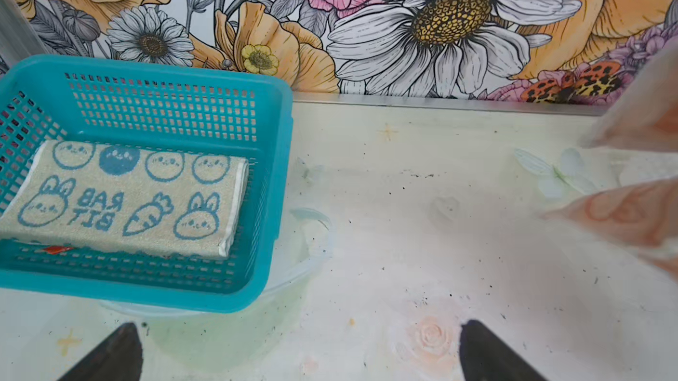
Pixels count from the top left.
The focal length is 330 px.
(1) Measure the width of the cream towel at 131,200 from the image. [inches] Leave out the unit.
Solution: 5.0
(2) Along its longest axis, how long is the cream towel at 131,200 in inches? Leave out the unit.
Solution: 10.2
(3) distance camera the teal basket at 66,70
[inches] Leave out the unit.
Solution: 16.4
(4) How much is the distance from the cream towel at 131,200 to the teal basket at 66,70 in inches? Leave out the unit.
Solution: 7.3
